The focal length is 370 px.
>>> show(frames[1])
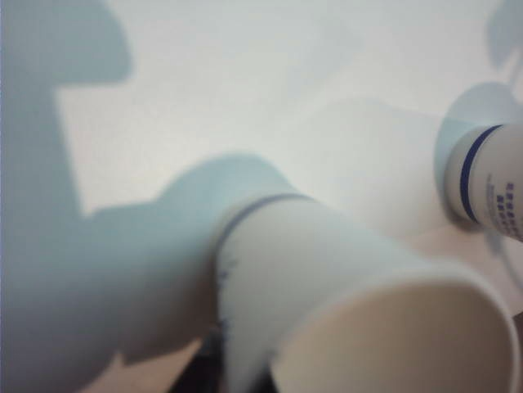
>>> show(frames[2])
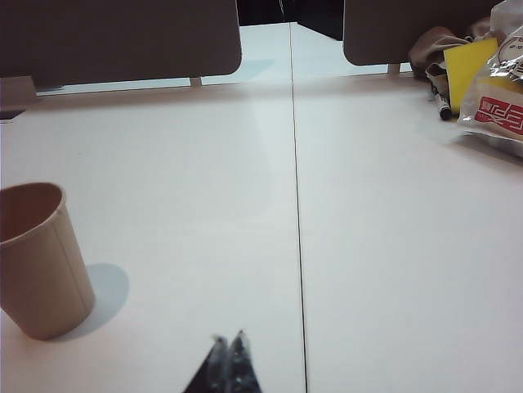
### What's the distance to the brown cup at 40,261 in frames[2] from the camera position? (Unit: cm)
23.2 cm

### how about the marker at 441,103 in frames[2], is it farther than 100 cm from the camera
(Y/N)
N

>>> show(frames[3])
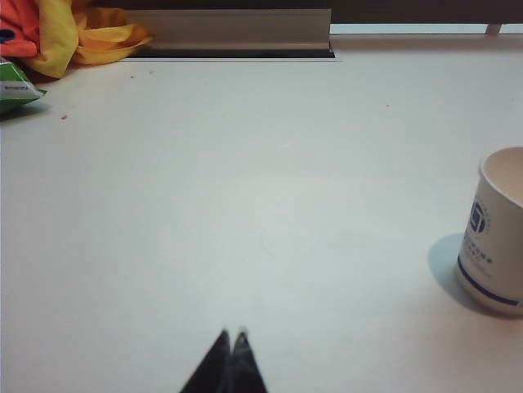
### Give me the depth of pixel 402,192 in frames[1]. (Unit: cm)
19.2 cm

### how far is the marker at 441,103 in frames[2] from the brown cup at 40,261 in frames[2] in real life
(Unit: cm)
55.6 cm

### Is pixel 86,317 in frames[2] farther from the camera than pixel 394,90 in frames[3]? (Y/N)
N

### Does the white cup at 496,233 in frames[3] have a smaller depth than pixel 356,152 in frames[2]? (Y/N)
Y

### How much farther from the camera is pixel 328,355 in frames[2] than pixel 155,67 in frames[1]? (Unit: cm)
10.9 cm

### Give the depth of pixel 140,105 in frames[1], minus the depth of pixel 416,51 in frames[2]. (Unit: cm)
-56.2 cm

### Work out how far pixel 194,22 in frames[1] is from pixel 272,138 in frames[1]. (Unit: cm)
5.2 cm

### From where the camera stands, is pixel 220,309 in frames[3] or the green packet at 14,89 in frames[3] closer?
pixel 220,309 in frames[3]

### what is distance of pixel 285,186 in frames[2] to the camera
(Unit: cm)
42.0 cm

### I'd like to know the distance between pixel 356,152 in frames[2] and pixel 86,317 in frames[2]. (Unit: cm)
35.0 cm

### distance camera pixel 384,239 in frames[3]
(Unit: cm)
28.7 cm

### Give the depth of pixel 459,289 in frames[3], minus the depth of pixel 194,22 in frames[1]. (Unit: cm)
11.6 cm

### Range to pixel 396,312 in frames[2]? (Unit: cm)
26.4 cm

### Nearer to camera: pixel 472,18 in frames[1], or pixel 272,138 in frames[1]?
pixel 272,138 in frames[1]

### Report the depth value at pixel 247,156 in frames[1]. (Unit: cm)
15.2 cm

